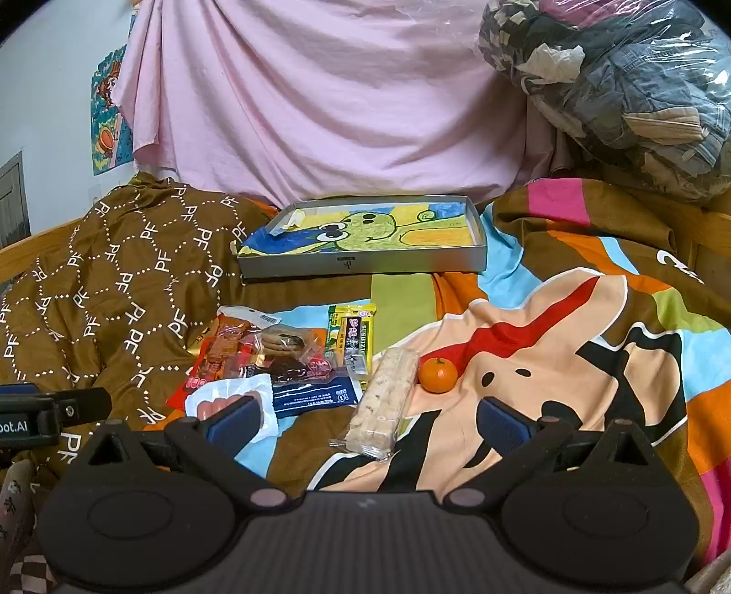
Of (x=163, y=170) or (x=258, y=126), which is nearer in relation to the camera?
(x=258, y=126)

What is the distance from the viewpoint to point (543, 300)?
0.34 m

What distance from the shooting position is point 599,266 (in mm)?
318

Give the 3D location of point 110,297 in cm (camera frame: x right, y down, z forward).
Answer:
(-37.0, -3.0, 38.1)

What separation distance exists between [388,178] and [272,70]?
1.144 feet

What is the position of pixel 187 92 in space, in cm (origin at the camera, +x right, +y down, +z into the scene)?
(-39.4, -48.7, 53.5)

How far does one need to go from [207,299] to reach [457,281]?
1.081 feet

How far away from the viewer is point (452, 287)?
1.355 feet

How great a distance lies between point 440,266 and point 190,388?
1.077 ft

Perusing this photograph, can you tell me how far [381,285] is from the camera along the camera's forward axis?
43.0cm

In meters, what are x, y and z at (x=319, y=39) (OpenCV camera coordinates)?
(-0.101, -0.560, 0.508)

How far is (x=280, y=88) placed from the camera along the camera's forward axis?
0.57 m

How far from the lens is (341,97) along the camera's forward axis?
56.9cm

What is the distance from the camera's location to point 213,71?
50.9 centimetres

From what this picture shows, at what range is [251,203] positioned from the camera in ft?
1.81

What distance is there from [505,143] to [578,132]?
0.596ft

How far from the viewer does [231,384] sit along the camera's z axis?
295 millimetres

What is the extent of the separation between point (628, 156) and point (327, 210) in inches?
22.03

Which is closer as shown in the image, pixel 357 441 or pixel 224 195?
pixel 357 441

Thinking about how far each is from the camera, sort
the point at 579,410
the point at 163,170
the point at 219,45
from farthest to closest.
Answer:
the point at 163,170, the point at 219,45, the point at 579,410

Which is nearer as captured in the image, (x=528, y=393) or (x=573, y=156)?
(x=528, y=393)

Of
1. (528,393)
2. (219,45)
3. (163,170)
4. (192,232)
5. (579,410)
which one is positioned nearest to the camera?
(579,410)

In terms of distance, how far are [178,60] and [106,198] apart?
0.36 m
